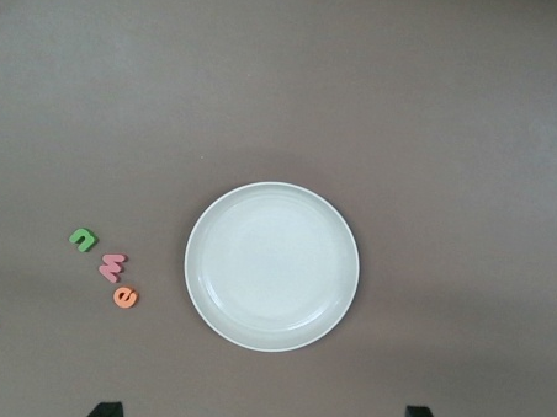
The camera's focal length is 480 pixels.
Give me the depth of the spot at <218, 405>. In centimetres, please. Leave out the unit.
Answer: 58.7
I want to know how far the spot at <56, 99> is from the camera. In centimetres, please. Leave out the unit.
Answer: 56.1
Along the viewing direction, how far away is the spot at <404, 368>? In centimetres, please. Leave out the unit.
Answer: 56.9
In this photo, does the spot at <107, 161> lie less than 130 cm from the point the shot was taken from?
Answer: yes
From where this photo was taken, how far away is the spot at <33, 20>? In centimetres, please. Leave out the unit.
Answer: 55.5
